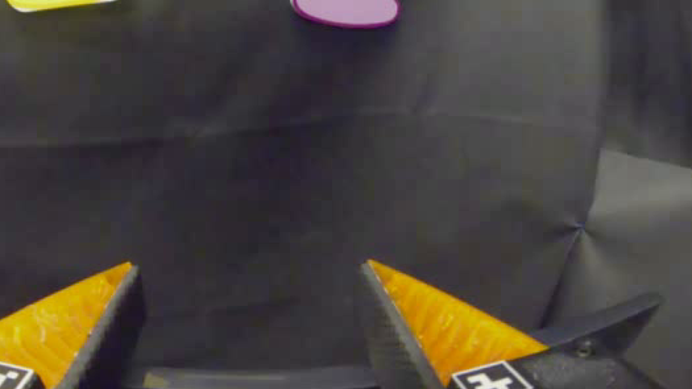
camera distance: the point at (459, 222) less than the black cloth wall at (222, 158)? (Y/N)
N.
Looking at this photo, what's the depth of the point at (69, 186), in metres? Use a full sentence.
In camera coordinates, the point at (69, 186) has a depth of 0.425 m.
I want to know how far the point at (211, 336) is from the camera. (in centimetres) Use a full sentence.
From the lens, the point at (211, 336) is about 58.9 cm away.
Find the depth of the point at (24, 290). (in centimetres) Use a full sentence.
The distance from the camera to the point at (24, 290) is 48.1 cm.
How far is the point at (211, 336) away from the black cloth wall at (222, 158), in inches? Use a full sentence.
Going straight from the point at (211, 336) to the black cloth wall at (222, 158) covers 13.0 in.
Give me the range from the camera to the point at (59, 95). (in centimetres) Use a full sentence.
The estimated depth of the point at (59, 95) from the camera is 37.3 cm.
